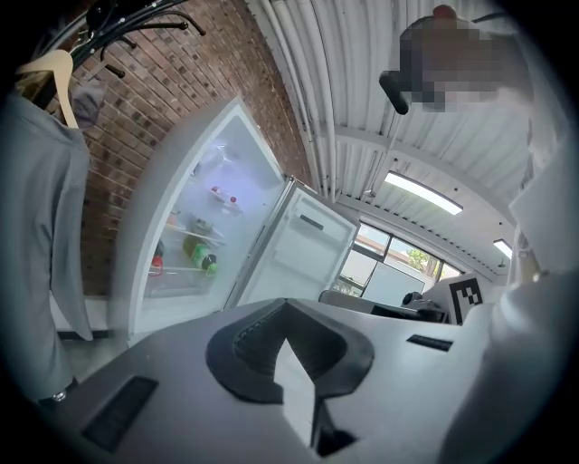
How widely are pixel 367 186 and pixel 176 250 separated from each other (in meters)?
2.929

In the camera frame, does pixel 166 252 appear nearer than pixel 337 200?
Yes

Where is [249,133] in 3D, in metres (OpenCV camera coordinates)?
(-0.134, -0.340, 0.404)

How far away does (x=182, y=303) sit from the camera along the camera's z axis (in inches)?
20.20

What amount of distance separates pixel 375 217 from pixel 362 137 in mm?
1984

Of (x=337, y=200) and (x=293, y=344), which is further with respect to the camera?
(x=337, y=200)

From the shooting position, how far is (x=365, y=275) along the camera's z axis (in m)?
2.684

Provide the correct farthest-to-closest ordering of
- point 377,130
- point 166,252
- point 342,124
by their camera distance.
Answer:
point 342,124
point 377,130
point 166,252

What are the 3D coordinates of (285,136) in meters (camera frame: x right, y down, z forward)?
(-0.031, -1.081, 1.361)

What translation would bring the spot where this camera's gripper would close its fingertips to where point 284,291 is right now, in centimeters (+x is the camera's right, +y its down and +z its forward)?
(-2.7, 25.2, 55.8)

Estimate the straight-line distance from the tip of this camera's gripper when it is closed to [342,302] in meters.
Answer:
0.055

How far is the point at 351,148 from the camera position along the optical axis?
1.750 m

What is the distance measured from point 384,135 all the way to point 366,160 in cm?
54.0

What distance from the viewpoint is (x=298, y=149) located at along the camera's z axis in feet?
5.554

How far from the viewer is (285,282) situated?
66.8cm

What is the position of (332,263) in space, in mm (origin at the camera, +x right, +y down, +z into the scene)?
(245, 173, 726)

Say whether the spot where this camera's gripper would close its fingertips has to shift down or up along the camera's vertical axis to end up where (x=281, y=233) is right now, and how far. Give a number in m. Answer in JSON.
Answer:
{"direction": "up", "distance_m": 0.047}

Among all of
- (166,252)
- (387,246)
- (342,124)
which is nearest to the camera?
(166,252)

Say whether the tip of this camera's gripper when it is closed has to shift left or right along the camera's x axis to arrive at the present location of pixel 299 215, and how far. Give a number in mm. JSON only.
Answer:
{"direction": "right", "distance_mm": 48}

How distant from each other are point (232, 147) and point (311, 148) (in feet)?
5.109

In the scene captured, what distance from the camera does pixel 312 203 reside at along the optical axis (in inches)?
27.30

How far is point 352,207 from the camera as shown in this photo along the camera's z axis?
2.942 meters

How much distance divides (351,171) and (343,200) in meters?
0.839

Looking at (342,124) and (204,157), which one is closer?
(204,157)

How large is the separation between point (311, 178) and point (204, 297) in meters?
2.504

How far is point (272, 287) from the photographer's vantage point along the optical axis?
654 millimetres

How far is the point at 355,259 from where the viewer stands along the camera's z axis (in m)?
2.826
